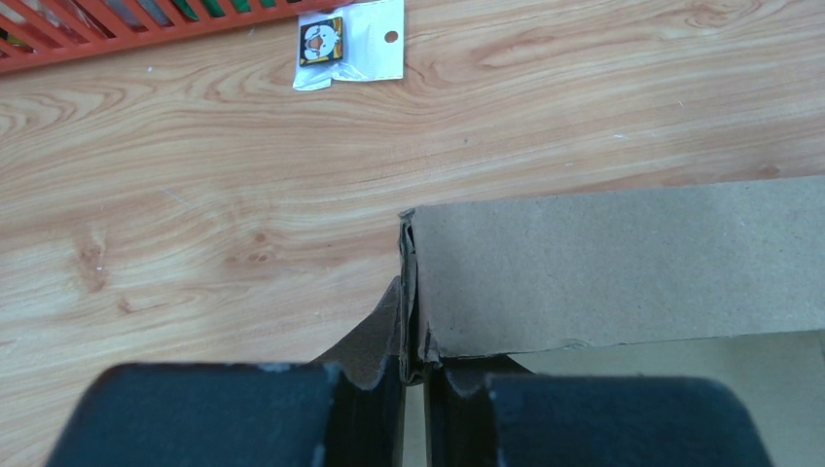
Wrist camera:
Operator: Looking down from my wrist, is the cardboard @ 737,265 off to my left?
Robot: no
Operator: How much more must the gripper move forward for its fingers to be level with the small packet @ 350,41 (millimeters)? Number only.
Robot: 159
Operator: how far is the red basket @ 55,31 in front of gripper along the direction its pointing
In millimeters, please. Number only.
Robot: 137
Operator: how far left-right is the small packet @ 350,41 relative to the hand
In millimeters, please.
Robot: left by 39
